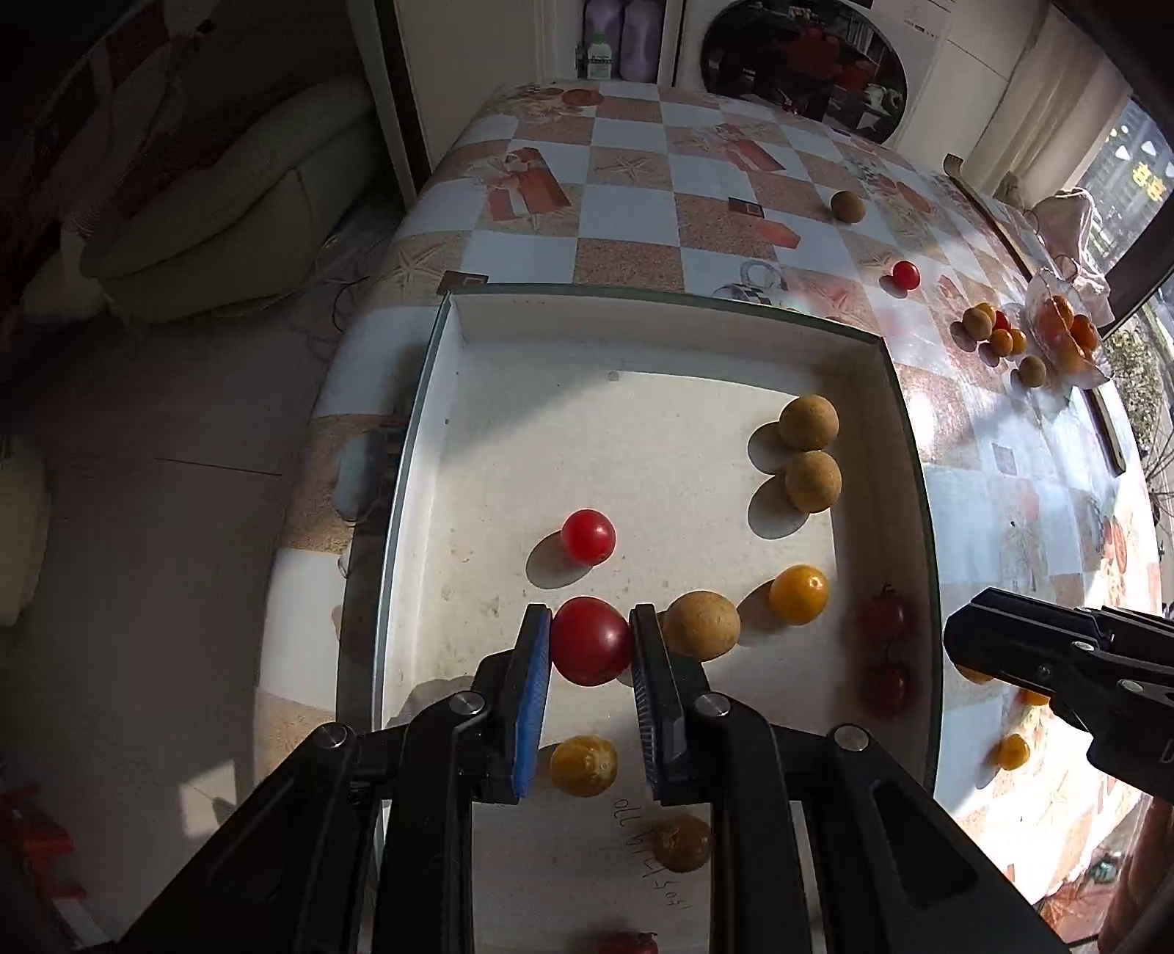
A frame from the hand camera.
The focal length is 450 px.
Measure the width of the red cherry tomato from the image. (Unit: inches)
Approximately 0.8 inches

depth check: the red cherry tomato vs the white shallow box, which is farther
The white shallow box

